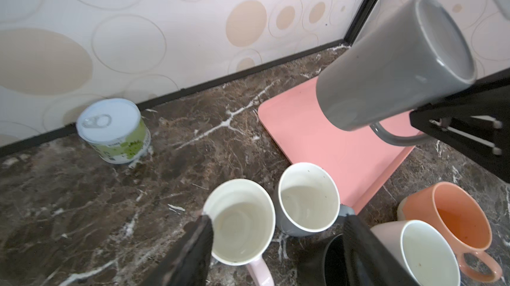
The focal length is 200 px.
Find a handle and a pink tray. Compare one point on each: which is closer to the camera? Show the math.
Handle: pixel (486, 278), depth ~ 27.4 cm
Pink tray: pixel (360, 161), depth ~ 41.8 cm
Comparison: 27.4 < 41.8
Closer: handle
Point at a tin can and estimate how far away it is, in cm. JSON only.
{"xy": [110, 125], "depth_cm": 28.7}
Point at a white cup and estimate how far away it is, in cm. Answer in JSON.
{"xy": [413, 241], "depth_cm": 31.0}
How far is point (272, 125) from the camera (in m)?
0.42
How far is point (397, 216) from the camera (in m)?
0.36
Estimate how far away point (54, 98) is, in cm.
31.6
